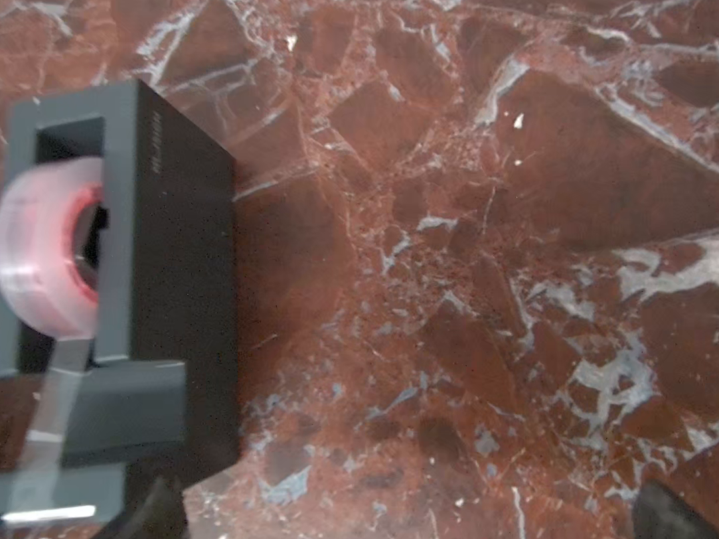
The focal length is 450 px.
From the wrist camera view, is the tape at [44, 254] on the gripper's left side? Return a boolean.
true
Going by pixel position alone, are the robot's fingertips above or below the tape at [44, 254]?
below
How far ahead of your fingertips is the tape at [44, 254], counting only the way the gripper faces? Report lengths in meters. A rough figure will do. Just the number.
0.04
